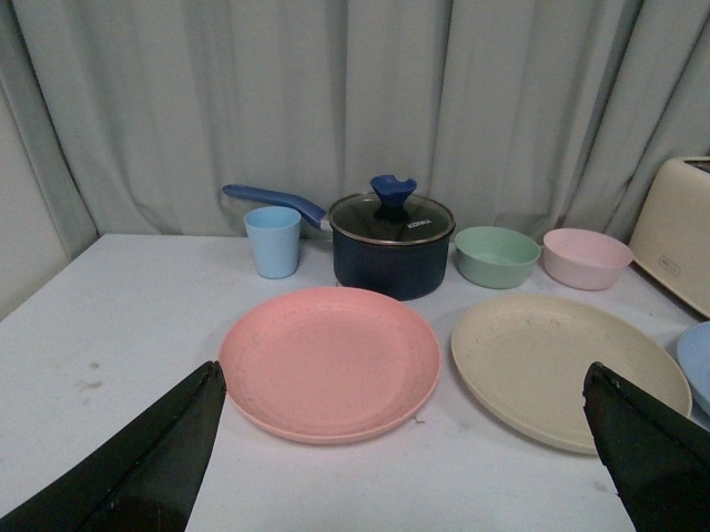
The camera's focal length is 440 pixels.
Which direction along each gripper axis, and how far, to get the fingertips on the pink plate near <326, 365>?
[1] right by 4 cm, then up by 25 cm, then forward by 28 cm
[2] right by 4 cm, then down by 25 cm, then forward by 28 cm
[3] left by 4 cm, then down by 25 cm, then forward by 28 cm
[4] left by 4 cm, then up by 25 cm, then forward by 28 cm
3
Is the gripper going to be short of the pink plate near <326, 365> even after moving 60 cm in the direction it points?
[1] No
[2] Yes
1
